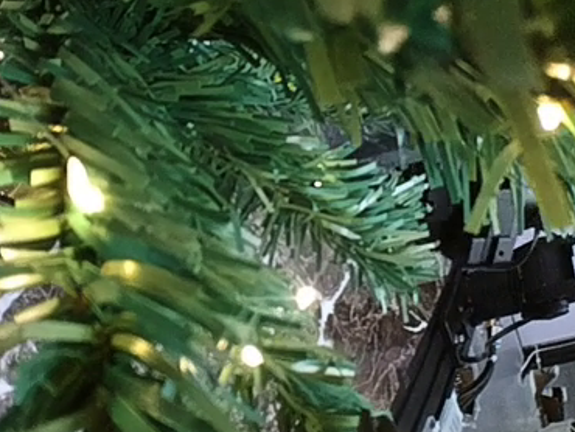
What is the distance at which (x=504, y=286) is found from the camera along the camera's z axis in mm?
573

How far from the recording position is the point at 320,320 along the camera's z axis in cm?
36.2

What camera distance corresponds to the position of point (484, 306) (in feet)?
1.910

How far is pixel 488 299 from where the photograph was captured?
22.88 inches

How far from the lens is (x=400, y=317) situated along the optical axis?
46.5 cm

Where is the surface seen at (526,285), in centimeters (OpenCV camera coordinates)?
(26.1, 8.0, 54.6)

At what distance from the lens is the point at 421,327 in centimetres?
50.1

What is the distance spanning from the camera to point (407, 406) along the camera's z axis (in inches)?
17.23

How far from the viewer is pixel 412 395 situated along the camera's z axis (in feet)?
1.462

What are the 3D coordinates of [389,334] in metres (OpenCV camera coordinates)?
(0.086, 0.101, 0.439)

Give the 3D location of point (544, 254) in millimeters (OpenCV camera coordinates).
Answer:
(279, 46, 535)

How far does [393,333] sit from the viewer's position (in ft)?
1.466
